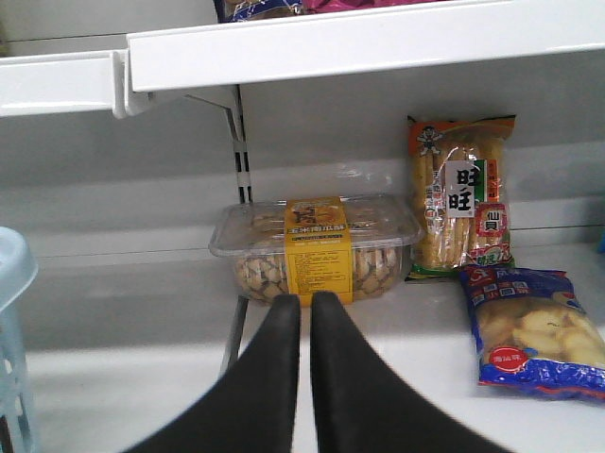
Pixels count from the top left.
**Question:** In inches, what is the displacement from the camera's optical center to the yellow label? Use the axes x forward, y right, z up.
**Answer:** (19.7, 0.5, -1.5)

